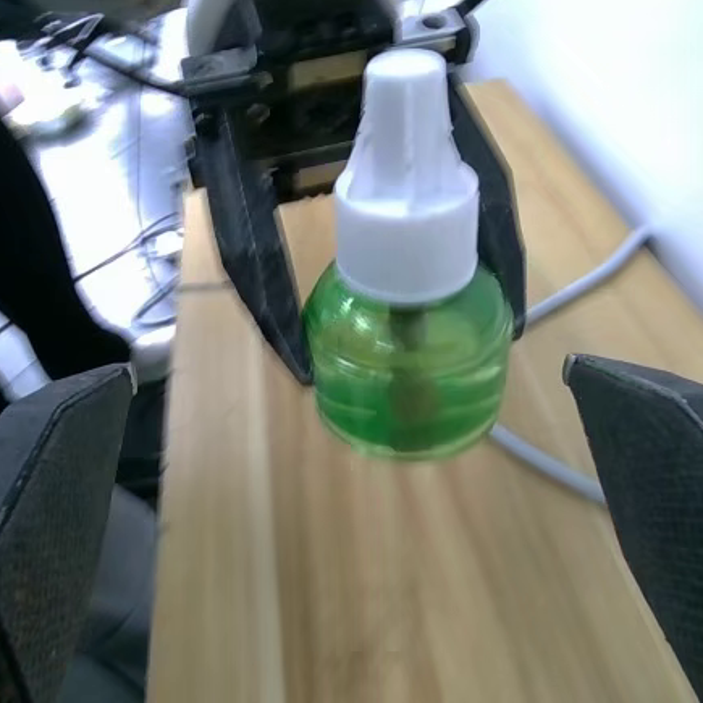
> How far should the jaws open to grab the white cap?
2 centimeters
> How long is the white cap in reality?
4 centimeters
